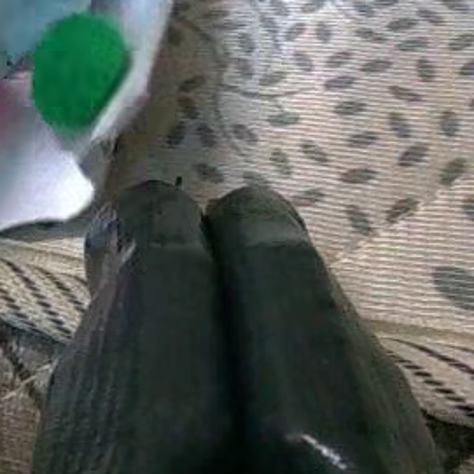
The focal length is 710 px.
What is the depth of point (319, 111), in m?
0.115
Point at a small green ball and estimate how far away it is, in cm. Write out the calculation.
Location: (83, 58)
Endpoints: (36, 46), (112, 93)
Size in the image = sqrt((112 - 36)^2 + (93 - 46)^2) = 89 px
Physical size ≈ 1.3 cm
Distance from the camera = focal length * physical size / size in the image = 710 * 1.3 / 89 = 10.4 cm
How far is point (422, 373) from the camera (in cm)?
8.6
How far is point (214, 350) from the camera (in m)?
0.063
